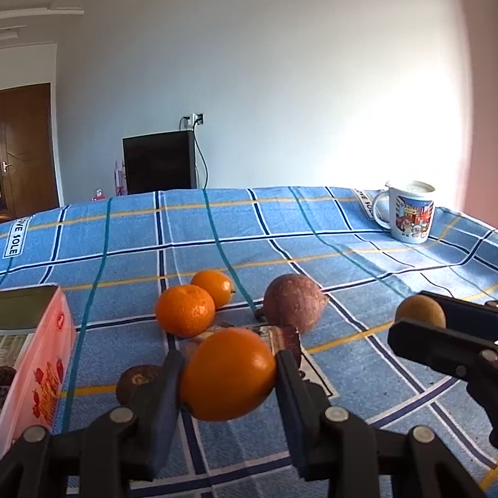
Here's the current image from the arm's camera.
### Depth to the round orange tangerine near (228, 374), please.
10.0 cm.

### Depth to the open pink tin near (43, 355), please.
15.8 cm.

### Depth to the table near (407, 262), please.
36.2 cm.

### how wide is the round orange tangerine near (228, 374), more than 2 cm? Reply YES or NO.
YES.

